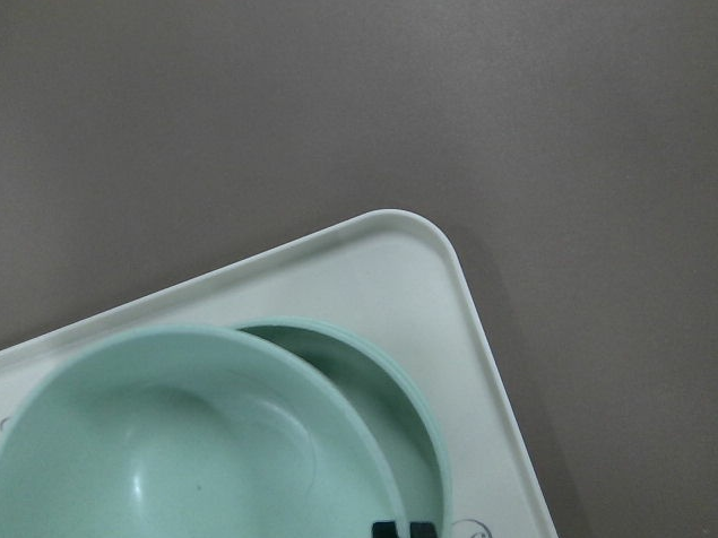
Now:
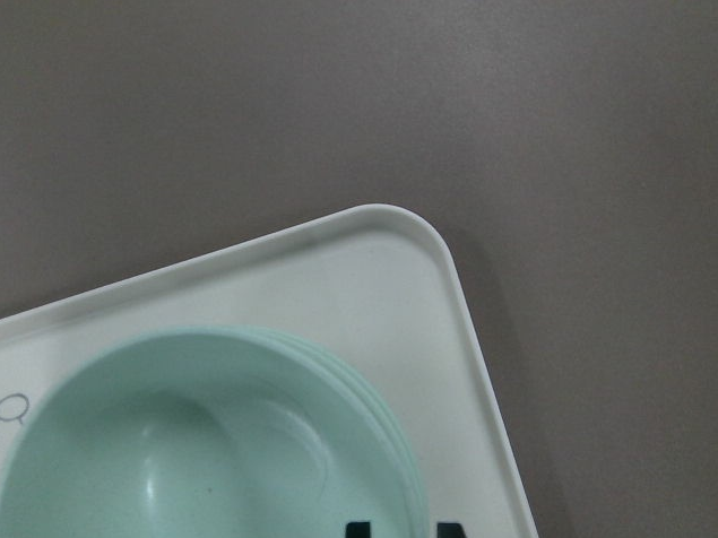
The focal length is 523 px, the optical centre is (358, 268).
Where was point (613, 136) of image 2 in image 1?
[599, 134]
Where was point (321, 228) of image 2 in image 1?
[338, 233]
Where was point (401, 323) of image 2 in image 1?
[414, 314]
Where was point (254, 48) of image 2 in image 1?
[267, 68]
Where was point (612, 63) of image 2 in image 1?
[596, 66]
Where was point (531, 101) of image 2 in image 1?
[523, 105]
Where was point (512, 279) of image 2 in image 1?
[512, 270]
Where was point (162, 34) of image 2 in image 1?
[181, 60]
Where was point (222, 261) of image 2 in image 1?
[251, 267]
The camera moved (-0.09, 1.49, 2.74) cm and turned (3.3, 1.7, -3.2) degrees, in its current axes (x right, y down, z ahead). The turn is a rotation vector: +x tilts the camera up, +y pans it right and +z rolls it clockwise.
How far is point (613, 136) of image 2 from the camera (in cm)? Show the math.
Same point in image 1: (599, 134)
Lens distortion: small
Corrected for the turn = (599, 134) rotated by (-3.3, -1.7, 3.2) degrees = (584, 180)
Disparity in y = 180 - 136 = 44 px
Pixels from centre = 180 - 268 = -88 px
Depth = (focal length · move down - pixels from centre · move ahead) / disparity = (523 · 1.49 - (-88) · 2.74) / 44 = (779.27 - (-241.12)) / 44 = 1020.39 / 44 = 23.2 cm
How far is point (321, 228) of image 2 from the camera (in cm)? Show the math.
Same point in image 1: (338, 233)
Lens distortion: small
Corrected for the turn = (338, 233) rotated by (-3.3, -1.7, 3.2) degrees = (324, 262)
Disparity in y = 262 - 228 = 34 px
Pixels from centre = 262 - 268 = -6 px
Depth = (focal length · move down - pixels from centre · move ahead) / disparity = (523 · 1.49 - (-6) · 2.74) / 34 = (779.27 - (-16.44)) / 34 = 795.71 / 34 = 23.4 cm
